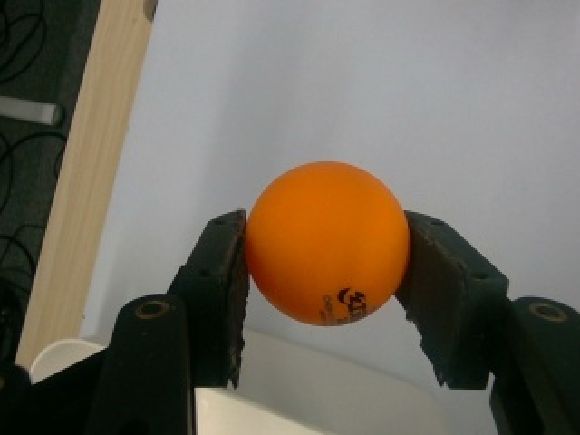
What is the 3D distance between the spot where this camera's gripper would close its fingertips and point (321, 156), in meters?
0.243

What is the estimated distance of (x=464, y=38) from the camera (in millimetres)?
321

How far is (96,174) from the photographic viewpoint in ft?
1.439

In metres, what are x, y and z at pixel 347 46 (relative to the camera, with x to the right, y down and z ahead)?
(0.051, -0.152, 0.349)

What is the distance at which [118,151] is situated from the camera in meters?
0.434

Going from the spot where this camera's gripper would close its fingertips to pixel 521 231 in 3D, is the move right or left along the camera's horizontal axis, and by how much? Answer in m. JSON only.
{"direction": "right", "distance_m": 0.167}

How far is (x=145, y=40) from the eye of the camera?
1.434 feet

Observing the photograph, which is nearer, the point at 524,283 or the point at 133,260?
the point at 524,283

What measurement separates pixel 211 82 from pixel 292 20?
9.7cm

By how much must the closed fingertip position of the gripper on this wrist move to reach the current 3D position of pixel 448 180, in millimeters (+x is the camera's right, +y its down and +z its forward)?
(118, -38, 203)

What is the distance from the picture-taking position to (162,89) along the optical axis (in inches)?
15.82

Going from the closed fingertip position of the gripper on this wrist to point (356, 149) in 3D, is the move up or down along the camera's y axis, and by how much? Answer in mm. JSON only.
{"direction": "up", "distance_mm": 66}

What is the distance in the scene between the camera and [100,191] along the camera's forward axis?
43.3 cm

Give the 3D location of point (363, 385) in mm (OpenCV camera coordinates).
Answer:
(49, 112, 263)

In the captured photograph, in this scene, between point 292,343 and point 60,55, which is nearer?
point 292,343

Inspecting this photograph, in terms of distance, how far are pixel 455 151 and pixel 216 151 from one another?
0.214 meters

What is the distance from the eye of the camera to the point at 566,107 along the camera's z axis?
0.297 m

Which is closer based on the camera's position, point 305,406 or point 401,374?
point 305,406

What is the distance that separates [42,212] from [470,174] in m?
1.386

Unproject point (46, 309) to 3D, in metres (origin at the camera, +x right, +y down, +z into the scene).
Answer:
(-0.276, 0.104, 0.443)

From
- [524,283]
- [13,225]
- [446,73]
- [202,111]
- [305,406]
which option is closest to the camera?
[305,406]

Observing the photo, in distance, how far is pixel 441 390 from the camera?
30.5 cm

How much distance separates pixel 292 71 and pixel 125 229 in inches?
8.97

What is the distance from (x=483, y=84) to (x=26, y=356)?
1.797ft

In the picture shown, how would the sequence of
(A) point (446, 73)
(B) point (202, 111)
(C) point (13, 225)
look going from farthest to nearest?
(C) point (13, 225) > (B) point (202, 111) > (A) point (446, 73)

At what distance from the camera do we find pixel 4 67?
1.419 meters

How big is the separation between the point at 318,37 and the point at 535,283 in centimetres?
27.4
